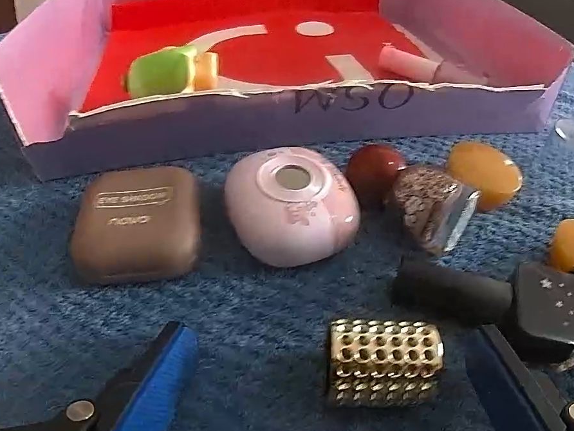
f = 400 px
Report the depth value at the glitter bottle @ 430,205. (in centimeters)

approximately 14.3 cm

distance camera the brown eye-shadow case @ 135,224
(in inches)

approximately 4.9 in

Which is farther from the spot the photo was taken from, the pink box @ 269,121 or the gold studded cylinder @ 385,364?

the pink box

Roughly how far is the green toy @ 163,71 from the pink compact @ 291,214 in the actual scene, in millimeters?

approximately 108 mm

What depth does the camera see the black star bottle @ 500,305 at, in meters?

approximately 0.123 m

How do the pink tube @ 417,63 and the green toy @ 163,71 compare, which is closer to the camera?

the green toy

